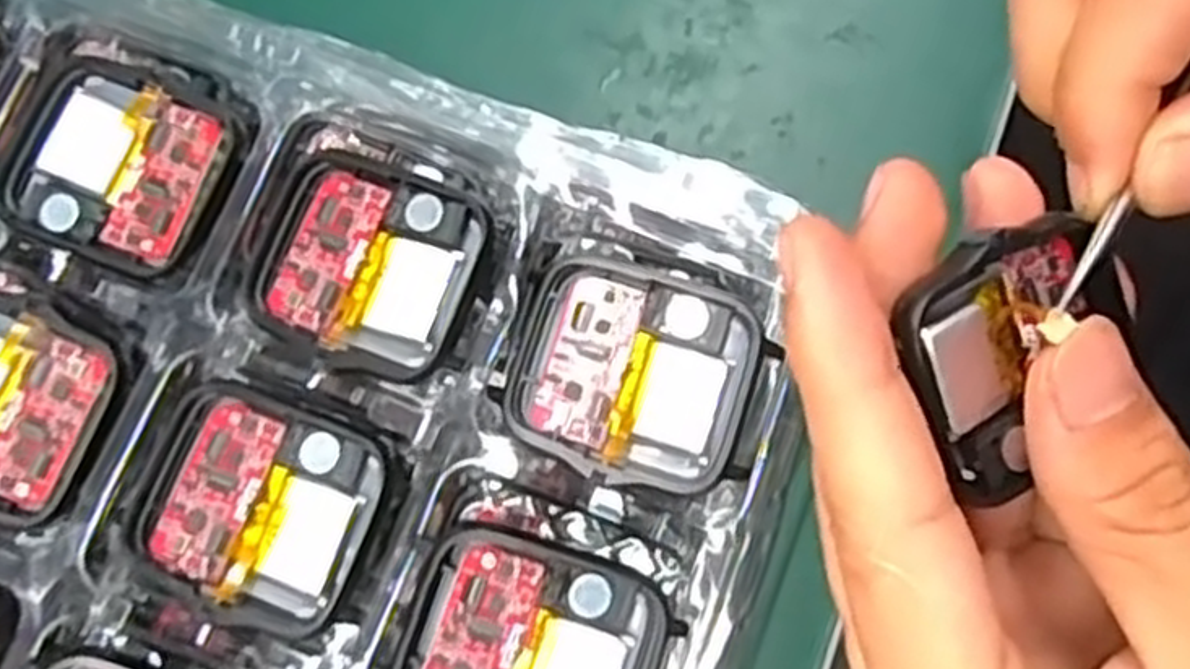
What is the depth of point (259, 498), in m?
0.204
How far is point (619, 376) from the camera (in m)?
0.206
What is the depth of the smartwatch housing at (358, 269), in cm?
21.6
